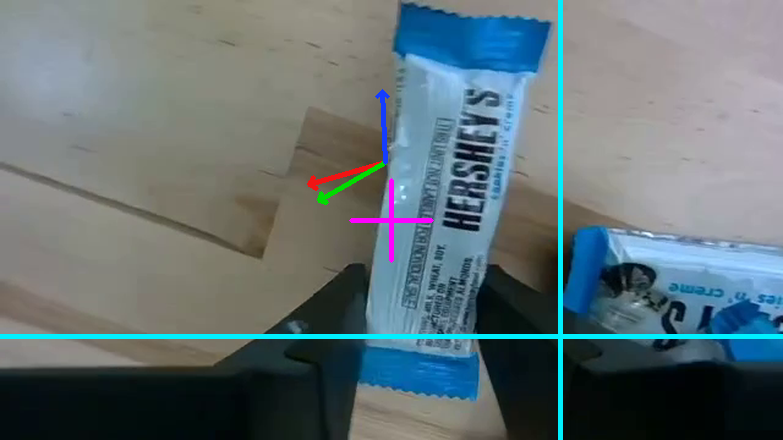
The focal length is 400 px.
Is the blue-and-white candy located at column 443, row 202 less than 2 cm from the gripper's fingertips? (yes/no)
no
